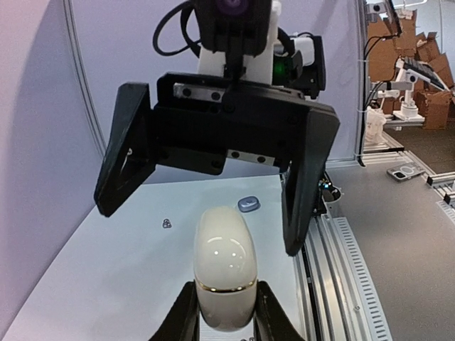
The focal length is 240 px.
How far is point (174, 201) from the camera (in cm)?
81.3
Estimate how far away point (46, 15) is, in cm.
57.0
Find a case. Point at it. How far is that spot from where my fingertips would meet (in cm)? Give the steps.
Where the fingertips would meet: at (226, 292), depth ≈ 9.3 cm
Case: at (225, 263), depth ≈ 7.4 cm
Forward = object depth − fingertip depth = 7.4 − 9.3 = -1.9 cm
Right of the fingertips ≈ 0.0 cm
Down from the fingertips ≈ -2.1 cm
Distance = √(forward² + right² + down²) = √((-1.9)² + 0.0² + (-2.1)²) = 2.8 cm
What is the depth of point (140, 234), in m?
0.673
